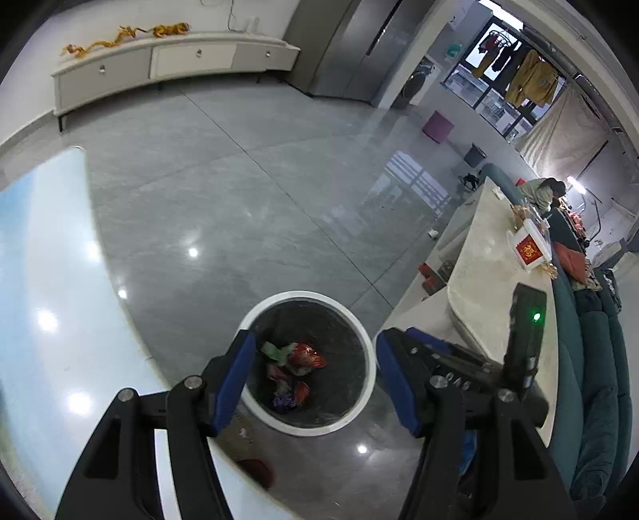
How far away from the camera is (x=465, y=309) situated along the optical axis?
373mm

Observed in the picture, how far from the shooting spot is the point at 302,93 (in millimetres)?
1706

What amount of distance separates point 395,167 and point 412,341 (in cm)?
158.7

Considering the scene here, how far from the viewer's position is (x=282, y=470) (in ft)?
1.504

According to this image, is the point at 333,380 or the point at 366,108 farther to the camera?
the point at 366,108

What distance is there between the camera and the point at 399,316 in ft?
2.143

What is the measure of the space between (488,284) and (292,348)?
0.468 meters

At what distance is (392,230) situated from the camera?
3.683 ft

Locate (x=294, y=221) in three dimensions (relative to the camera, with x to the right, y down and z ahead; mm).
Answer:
(-79, -180, 899)

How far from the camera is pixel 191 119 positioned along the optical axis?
100.7 cm

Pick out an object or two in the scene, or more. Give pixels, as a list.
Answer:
- glossy picture-printed table [48, 320]
- round white-rimmed trash bin [362, 328]

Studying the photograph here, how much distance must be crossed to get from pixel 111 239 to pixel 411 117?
3.590 m

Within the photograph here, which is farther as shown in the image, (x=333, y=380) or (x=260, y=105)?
(x=260, y=105)

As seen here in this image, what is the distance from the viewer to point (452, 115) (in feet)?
9.147

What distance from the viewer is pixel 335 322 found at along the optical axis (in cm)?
46.7

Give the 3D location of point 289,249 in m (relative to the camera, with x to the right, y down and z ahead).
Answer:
(-0.091, -0.068, 0.825)

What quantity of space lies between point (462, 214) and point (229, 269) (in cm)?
102.1

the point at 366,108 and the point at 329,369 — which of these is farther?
the point at 366,108
